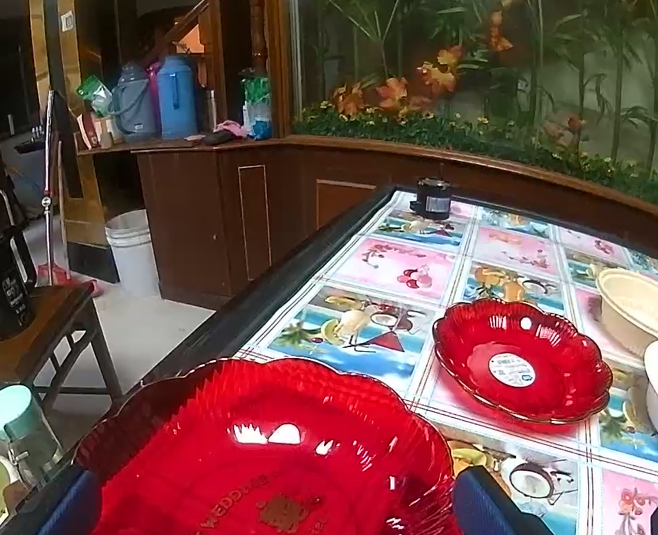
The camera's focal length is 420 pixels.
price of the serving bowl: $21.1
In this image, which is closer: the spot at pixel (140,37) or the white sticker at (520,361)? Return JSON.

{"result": "white sticker at (520,361)"}

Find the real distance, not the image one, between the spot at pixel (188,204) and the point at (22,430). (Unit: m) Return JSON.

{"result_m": 1.34}

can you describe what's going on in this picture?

two shiny red dishes with wavy rims are at a table with a fruit-and-beach patterned cover, with a wooden counter and a leafy display behind it.

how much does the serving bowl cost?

$21.1

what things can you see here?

red scalloped dishes, a patterned tablecloth, blue flasks, a white bucket, plants

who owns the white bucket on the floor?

i can't tell who owns it from a photo.

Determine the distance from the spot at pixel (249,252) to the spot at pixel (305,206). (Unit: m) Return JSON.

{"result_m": 0.29}

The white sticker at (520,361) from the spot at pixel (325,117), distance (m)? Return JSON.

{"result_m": 1.32}

